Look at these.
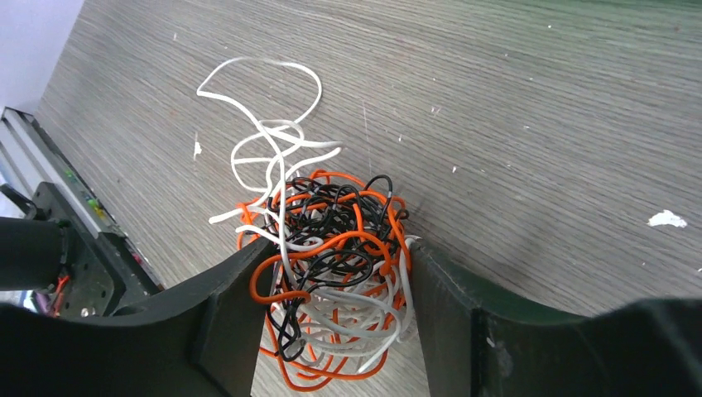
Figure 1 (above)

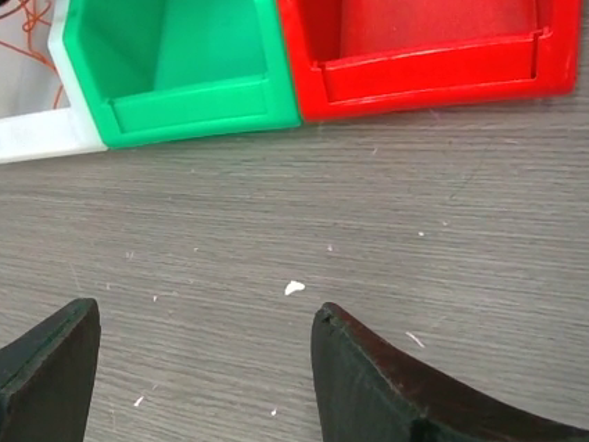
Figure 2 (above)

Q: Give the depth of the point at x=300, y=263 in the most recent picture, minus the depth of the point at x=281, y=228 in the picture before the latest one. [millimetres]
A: 172
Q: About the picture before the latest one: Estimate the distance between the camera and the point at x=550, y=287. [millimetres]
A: 148
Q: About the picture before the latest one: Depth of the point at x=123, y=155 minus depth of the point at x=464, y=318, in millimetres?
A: 247
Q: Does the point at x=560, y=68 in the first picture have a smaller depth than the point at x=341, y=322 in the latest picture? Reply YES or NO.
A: NO
